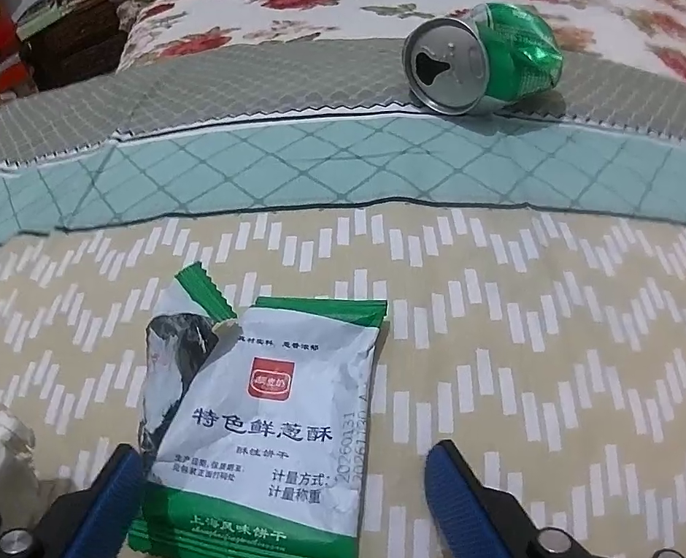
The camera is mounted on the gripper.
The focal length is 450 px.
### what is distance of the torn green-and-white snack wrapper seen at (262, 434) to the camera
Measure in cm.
12.0 cm

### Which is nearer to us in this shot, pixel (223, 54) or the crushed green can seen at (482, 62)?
the crushed green can seen at (482, 62)

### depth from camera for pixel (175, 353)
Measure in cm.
12.3 cm

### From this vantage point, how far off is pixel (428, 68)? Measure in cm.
23.2 cm

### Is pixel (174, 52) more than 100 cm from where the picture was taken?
no

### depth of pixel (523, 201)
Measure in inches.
7.5 in

